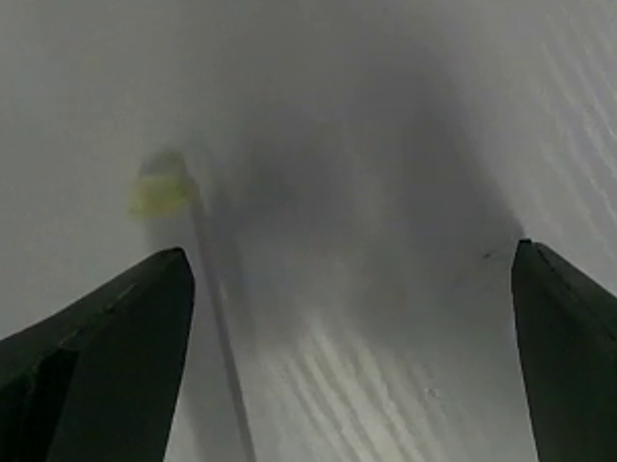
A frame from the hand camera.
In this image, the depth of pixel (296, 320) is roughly 6 inches.
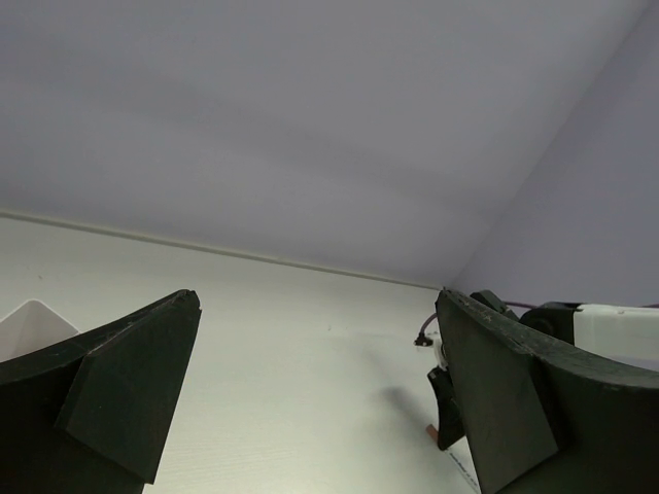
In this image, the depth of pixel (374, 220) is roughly 37 inches.
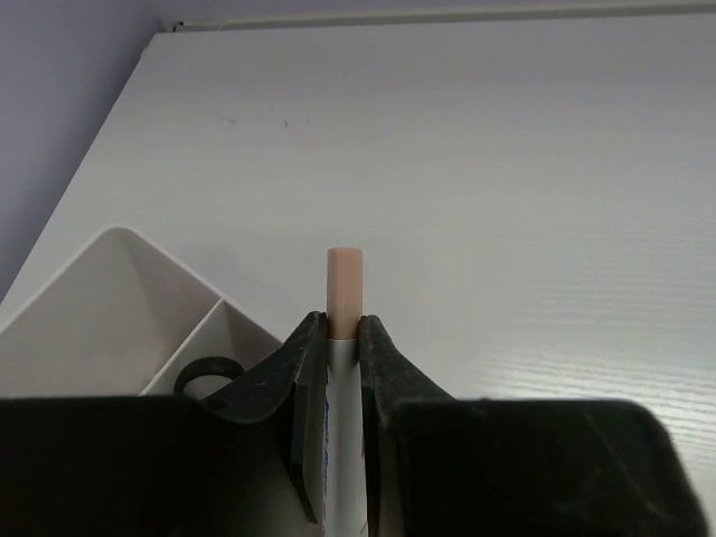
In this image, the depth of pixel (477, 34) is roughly 15 inches.
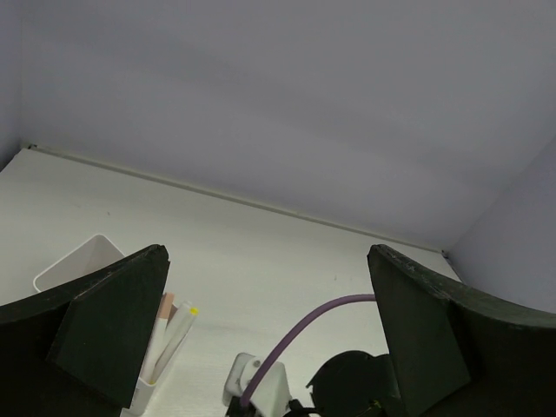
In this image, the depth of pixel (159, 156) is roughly 29 inches.
